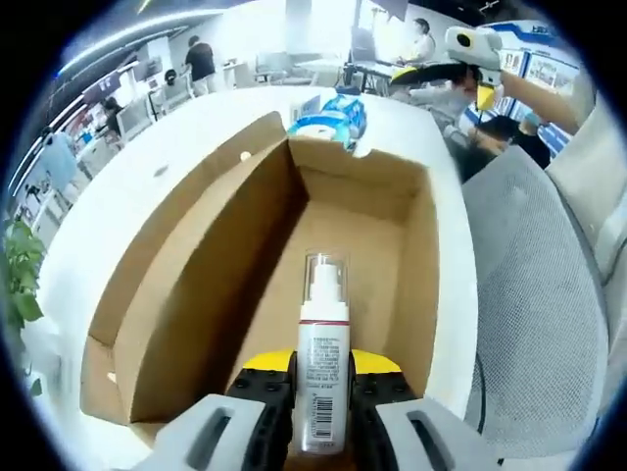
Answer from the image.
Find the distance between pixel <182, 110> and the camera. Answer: Pixel <182, 110> sits about 58.7 cm away.
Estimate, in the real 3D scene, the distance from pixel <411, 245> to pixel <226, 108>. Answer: Looks like 71.5 cm.
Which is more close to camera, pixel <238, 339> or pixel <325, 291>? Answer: Pixel <325, 291> sits closer.
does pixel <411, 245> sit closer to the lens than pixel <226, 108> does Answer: Yes.
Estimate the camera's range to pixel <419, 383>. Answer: It's about 8.8 cm away.
